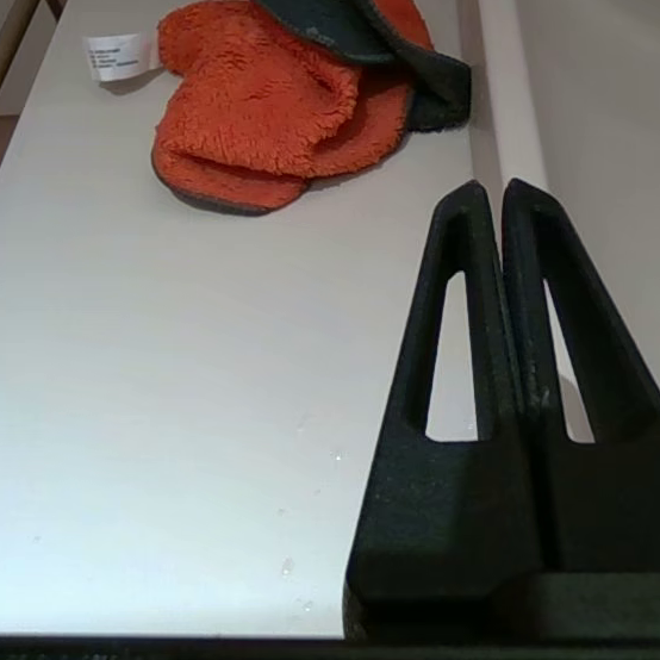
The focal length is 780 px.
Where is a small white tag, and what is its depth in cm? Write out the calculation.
Position in the image: (120, 54)
Edge pixels: (88, 60), (157, 52)
Size in the image = √((157 − 88)² + (60 − 52)²) = 69 px
Real size ≈ 3.2 cm
Depth = focal length × real size ÷ size in the image = 780 × 3.2 ÷ 69 = 36.2 cm
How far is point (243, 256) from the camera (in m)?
0.323
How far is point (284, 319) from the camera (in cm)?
30.4
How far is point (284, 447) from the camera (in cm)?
27.1
